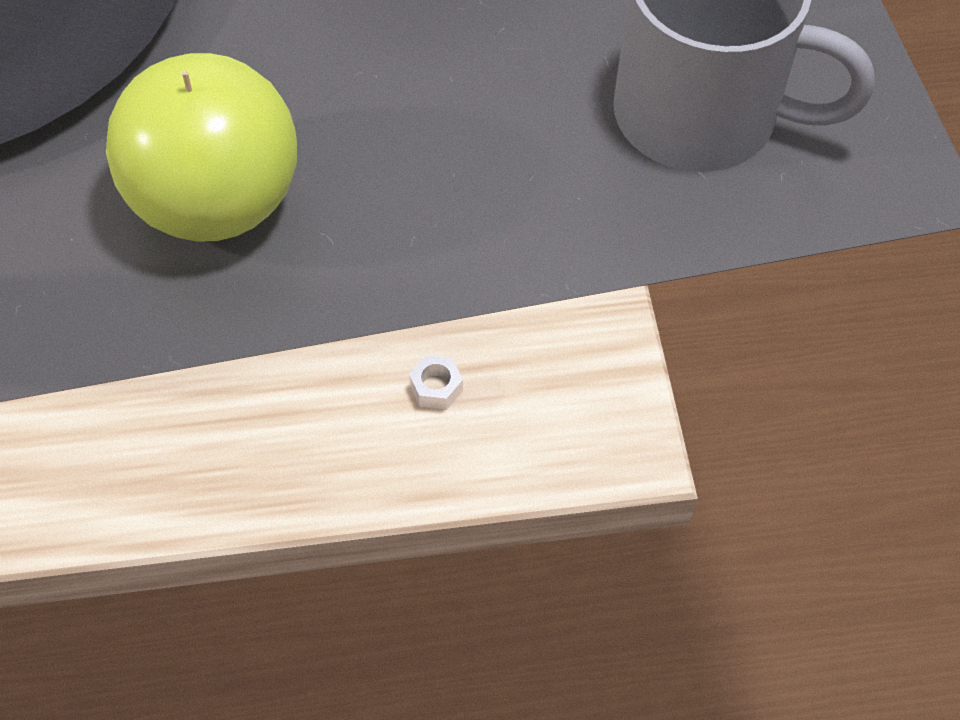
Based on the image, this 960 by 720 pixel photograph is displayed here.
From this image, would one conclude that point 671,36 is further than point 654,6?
No

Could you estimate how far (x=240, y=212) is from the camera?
0.592 metres

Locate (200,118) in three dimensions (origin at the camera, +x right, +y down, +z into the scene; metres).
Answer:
(-0.112, -0.097, 0.574)

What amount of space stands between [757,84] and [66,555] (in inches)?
13.53

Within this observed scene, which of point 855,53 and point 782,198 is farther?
point 782,198

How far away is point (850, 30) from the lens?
27.58 inches

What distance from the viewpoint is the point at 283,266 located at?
2.050 feet

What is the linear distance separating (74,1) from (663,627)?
987mm

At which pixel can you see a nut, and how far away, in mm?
(431, 370), 594 mm

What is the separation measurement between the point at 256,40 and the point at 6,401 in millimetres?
218

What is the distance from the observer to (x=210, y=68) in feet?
1.928

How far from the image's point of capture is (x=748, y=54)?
589 millimetres

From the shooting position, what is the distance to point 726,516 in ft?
5.079

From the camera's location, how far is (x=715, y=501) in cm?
155.7

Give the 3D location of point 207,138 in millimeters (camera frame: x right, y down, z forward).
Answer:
(-109, -89, 573)

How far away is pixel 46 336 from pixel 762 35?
1.143 feet

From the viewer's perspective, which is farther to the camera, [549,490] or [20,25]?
[20,25]

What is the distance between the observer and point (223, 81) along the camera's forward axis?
584 mm
